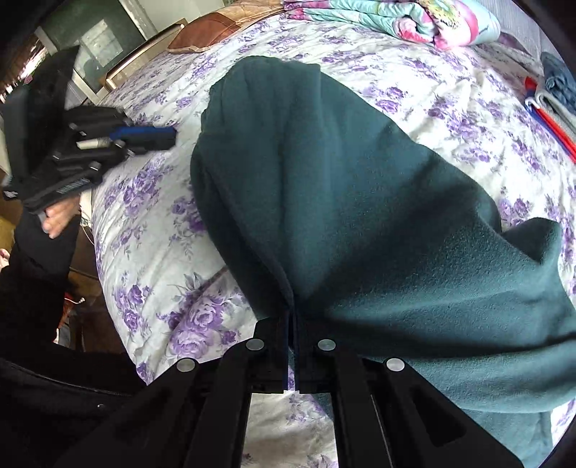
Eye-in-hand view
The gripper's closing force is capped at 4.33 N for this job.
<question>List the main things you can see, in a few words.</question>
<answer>Dark green cloth, floral sheet, grippers, other fabrics</answer>
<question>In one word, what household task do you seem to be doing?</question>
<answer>Folding</answer>
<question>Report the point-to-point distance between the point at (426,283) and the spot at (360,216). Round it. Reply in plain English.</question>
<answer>About 5 centimetres, straight-line.</answer>
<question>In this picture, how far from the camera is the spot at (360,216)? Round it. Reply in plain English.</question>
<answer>That's 13 centimetres.</answer>
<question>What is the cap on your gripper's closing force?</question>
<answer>4.33 N</answer>
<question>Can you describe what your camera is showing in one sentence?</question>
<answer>A dark green piece of fabric lies loosely bunched on a white sheet with purple flowers, with black gripper parts in front and other cloth items near the top edge.</answer>
